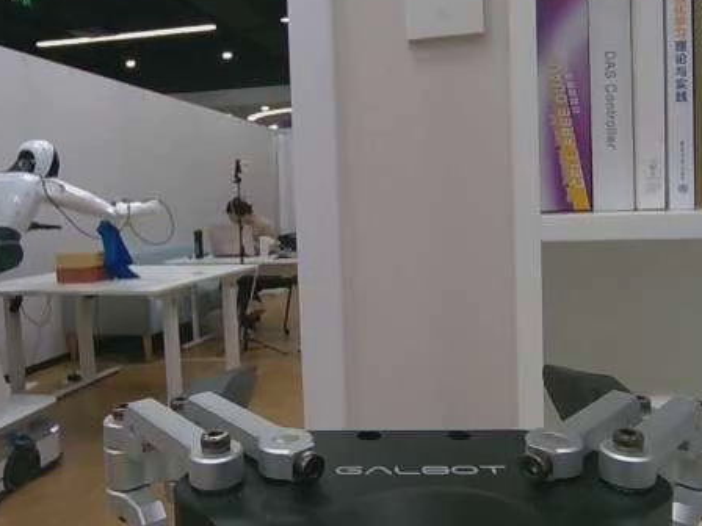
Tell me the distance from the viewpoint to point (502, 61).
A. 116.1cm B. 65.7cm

B

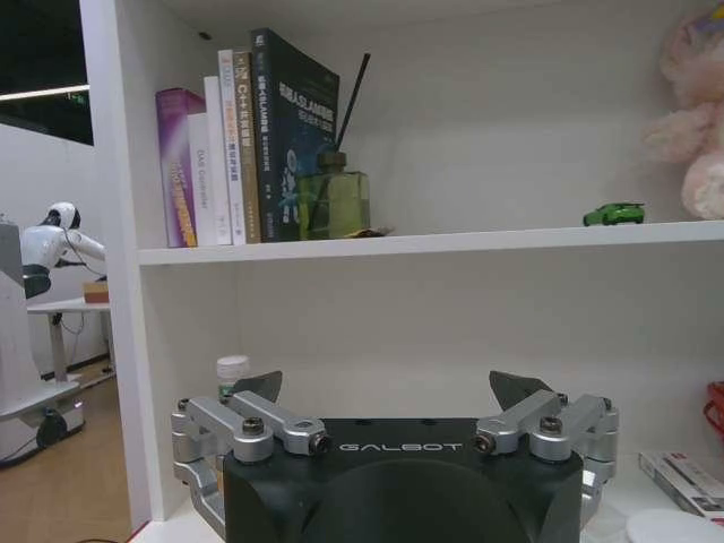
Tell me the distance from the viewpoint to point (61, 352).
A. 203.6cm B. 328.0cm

B

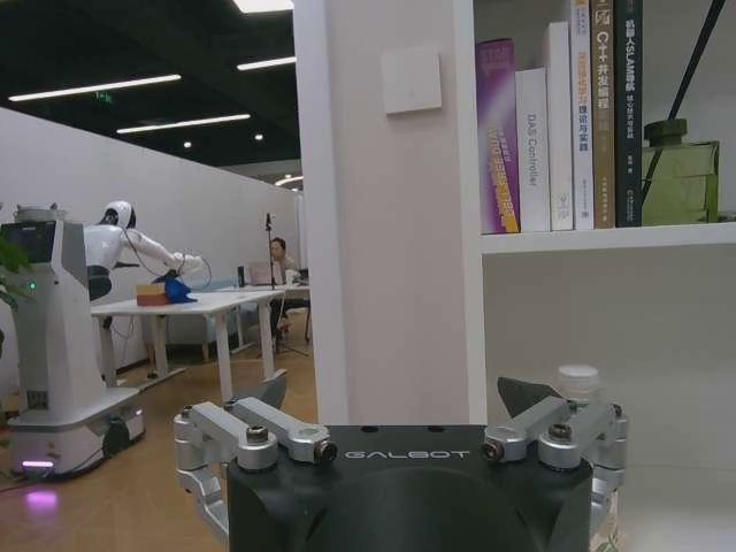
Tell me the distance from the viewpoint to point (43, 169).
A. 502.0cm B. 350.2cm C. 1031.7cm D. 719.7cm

B

